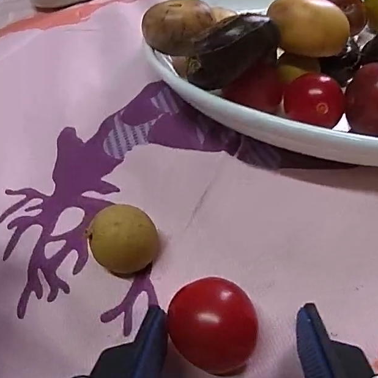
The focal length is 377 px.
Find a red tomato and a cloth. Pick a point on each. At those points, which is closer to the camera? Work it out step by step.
Red tomato: pixel (213, 324), depth ≈ 10.9 cm
Cloth: pixel (360, 261), depth ≈ 14.5 cm
Compare the depths: 10.9 < 14.5
Closer to the camera: red tomato
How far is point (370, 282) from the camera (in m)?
0.14
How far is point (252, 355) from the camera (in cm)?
12.3
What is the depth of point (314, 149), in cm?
15.1
